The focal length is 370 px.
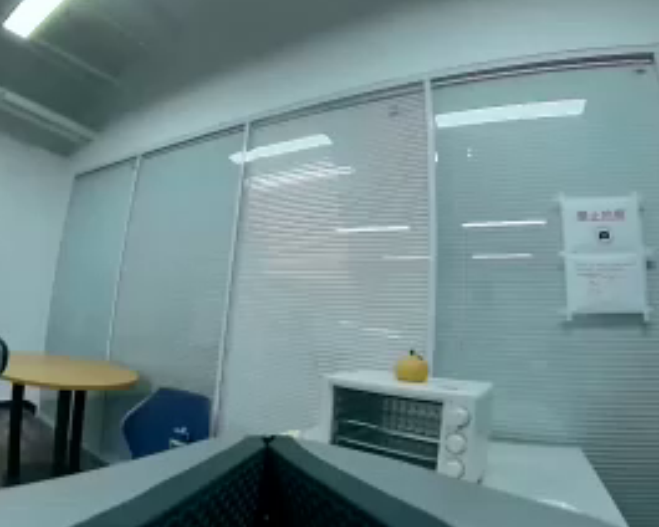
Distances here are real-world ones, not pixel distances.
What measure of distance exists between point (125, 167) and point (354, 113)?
1.975 m

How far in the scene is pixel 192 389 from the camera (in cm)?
196.3

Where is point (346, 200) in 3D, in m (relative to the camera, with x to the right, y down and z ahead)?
(0.088, -0.308, 1.812)

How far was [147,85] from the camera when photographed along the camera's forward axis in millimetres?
2839

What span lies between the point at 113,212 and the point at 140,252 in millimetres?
590

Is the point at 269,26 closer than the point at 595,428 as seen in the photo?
No

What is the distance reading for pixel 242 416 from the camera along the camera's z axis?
1.807 metres

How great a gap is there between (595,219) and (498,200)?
0.390 m

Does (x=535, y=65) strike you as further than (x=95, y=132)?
No

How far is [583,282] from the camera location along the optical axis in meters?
1.318

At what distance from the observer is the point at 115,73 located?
126.24 inches

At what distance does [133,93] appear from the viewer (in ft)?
9.636

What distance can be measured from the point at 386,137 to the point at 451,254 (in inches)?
25.89

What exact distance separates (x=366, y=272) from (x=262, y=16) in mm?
2050

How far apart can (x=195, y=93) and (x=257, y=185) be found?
1.097 metres

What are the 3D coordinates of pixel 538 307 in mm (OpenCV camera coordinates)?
(807, 166, 1380)

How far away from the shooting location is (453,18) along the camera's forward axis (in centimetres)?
174.0

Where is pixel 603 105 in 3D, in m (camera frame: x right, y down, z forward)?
(1.178, -0.653, 1.378)

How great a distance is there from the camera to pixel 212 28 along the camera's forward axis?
2.604m

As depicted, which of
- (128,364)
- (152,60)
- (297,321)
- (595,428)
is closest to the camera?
(595,428)

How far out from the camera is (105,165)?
112.22 inches

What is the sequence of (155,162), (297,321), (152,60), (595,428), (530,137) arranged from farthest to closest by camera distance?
(152,60) > (155,162) > (297,321) > (530,137) > (595,428)

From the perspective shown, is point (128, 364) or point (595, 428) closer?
point (595, 428)
